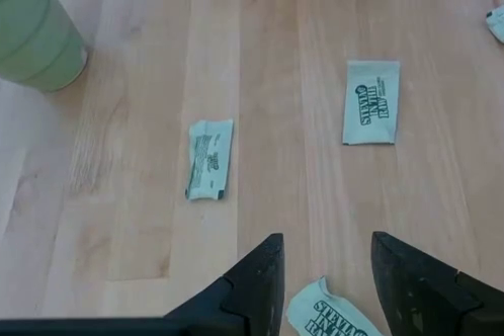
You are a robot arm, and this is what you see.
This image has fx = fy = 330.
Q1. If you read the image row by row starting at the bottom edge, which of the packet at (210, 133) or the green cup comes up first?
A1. the packet

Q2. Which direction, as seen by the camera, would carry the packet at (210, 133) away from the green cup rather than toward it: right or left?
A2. right

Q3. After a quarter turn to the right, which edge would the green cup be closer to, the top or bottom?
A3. top

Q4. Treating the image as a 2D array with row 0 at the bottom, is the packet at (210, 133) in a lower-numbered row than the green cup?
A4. yes

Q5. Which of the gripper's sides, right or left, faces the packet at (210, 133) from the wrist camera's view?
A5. left

